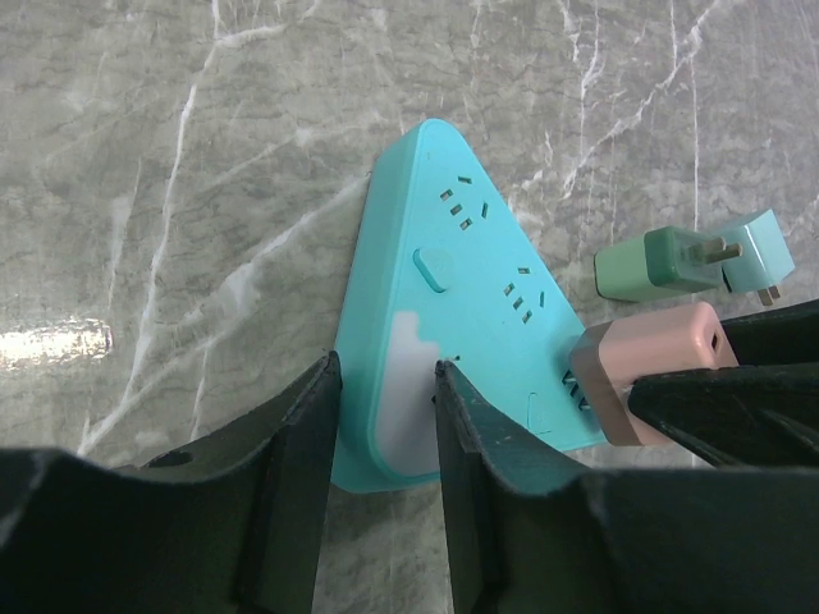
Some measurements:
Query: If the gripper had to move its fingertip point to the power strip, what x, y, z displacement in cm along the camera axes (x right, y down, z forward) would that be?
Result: (2.0, -2.6, 1.6)
